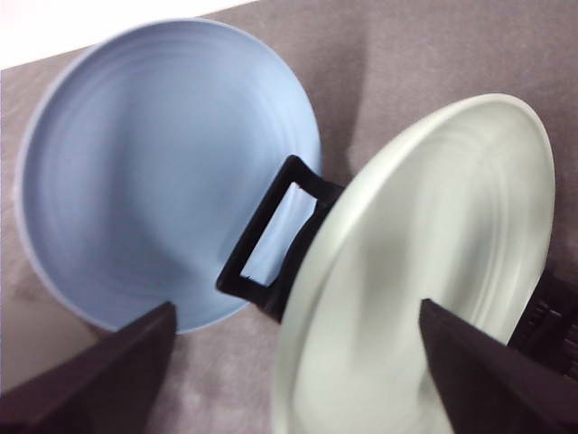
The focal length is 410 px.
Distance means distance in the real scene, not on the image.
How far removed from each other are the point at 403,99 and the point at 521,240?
16.4cm

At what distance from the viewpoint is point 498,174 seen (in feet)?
0.671

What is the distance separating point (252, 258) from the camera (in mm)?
299

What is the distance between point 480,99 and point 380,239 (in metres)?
0.063

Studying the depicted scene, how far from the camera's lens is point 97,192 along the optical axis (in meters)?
0.238

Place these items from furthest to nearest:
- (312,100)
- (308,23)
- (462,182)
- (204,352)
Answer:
1. (308,23)
2. (312,100)
3. (204,352)
4. (462,182)

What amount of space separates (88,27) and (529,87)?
50.5cm

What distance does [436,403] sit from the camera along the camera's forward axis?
0.762 feet

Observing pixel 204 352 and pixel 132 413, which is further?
pixel 204 352

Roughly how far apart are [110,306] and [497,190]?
0.761 feet

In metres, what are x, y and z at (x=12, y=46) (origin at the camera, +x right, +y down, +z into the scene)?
(-0.390, -0.232, 0.558)

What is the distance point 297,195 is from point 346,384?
162 millimetres

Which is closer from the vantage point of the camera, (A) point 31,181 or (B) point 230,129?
(A) point 31,181

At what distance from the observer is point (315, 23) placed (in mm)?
403

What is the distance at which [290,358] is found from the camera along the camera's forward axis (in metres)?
0.123

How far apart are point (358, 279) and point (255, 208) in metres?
0.158

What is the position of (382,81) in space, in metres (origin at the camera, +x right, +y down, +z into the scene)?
(0.074, -0.116, 0.356)

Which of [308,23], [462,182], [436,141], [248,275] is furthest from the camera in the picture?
[308,23]

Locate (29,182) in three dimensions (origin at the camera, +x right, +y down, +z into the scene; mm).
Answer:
(-133, -17, 205)

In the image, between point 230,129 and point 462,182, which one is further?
point 230,129

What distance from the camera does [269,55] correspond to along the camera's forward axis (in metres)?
0.263

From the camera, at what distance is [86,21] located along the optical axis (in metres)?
0.507

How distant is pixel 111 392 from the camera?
0.285 ft
